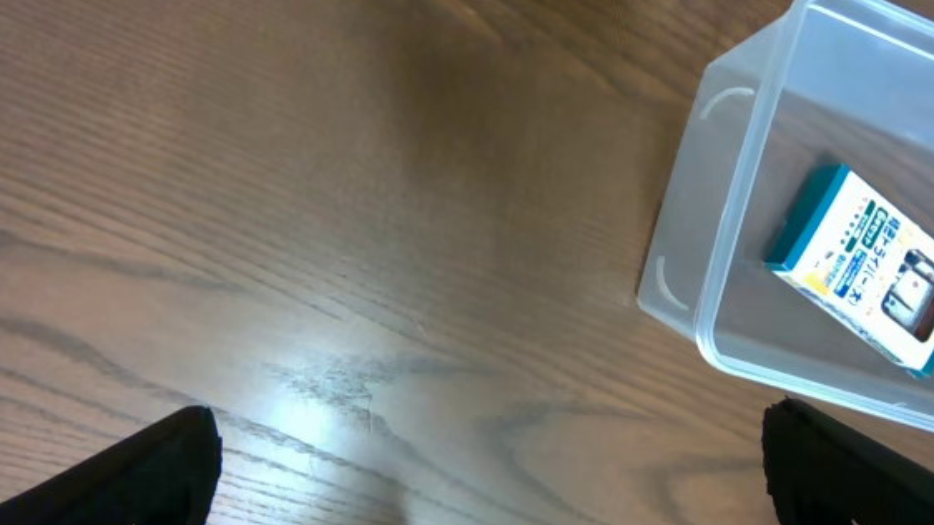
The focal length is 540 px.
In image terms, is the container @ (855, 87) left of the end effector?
no

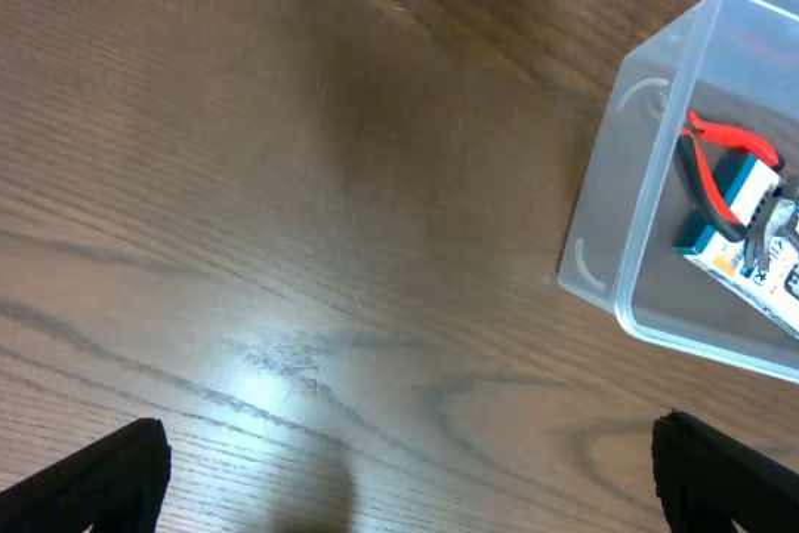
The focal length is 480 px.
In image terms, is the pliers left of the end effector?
no

